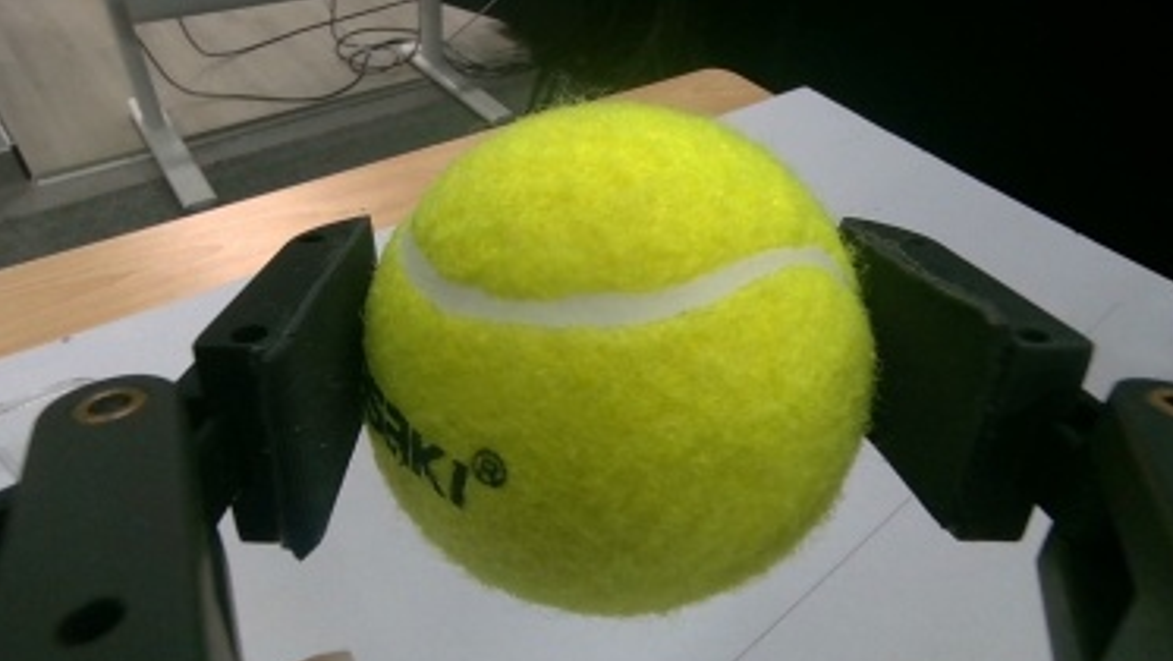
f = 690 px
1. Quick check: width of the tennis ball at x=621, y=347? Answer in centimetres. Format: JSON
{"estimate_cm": 6.7}
